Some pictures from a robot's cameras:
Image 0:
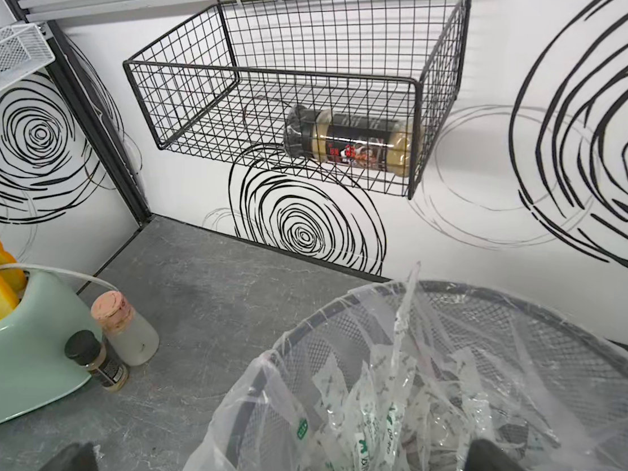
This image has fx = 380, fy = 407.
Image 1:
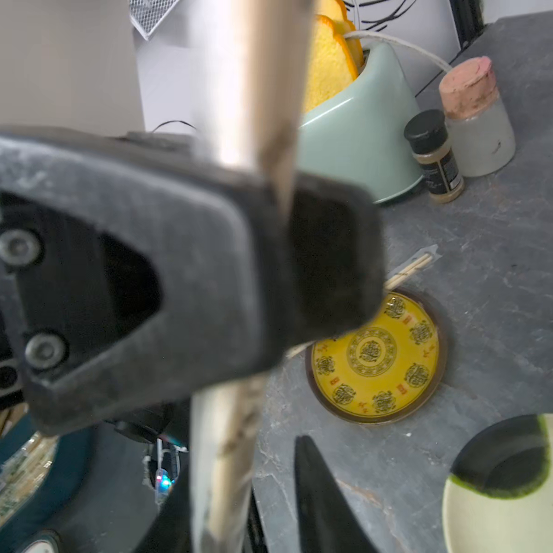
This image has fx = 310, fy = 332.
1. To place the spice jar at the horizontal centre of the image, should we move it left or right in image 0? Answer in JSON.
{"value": "right"}
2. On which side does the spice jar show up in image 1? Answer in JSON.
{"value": "right"}
